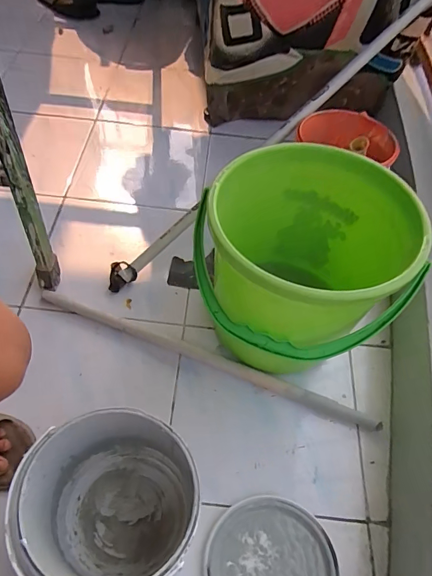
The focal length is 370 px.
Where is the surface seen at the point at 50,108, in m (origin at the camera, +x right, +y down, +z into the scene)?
(-0.446, -0.458, 1.080)

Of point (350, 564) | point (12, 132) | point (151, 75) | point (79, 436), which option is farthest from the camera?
point (151, 75)

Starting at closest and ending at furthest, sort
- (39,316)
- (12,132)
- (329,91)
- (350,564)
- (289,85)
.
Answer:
(350,564)
(12,132)
(39,316)
(329,91)
(289,85)

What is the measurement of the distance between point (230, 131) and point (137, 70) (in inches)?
15.78

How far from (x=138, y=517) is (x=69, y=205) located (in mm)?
662

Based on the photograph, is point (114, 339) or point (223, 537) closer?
point (223, 537)

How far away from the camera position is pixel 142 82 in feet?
4.267

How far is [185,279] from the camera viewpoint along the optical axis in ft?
2.446

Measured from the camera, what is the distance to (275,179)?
0.618 metres

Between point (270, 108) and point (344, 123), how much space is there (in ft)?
1.073

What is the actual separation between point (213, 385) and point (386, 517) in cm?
31.9

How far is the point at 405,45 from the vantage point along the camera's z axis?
1017mm

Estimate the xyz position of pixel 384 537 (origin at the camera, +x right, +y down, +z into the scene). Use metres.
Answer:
(0.236, 0.350, 0.480)

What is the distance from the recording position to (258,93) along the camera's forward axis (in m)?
1.068

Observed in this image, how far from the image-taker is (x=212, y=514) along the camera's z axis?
47.9 centimetres

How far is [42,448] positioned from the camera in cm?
35.5

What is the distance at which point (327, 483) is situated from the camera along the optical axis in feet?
1.722

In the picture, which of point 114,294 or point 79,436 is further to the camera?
point 114,294

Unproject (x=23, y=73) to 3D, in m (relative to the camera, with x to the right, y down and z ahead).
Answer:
(-0.584, -0.623, 1.236)

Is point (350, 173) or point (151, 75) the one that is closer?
point (350, 173)

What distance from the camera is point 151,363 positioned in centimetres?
61.8

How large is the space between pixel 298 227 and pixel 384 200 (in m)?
0.132

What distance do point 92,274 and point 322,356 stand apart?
467mm
